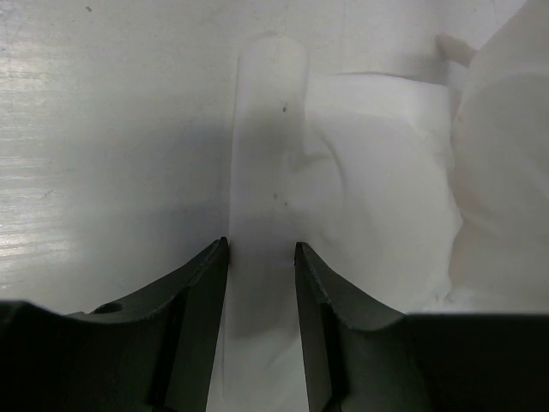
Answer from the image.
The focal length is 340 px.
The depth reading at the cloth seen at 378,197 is 183mm.
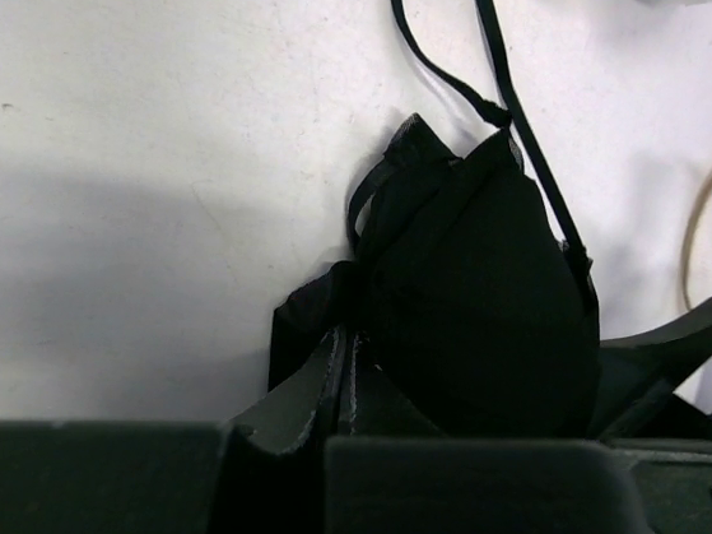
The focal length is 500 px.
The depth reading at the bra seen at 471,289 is 165mm.
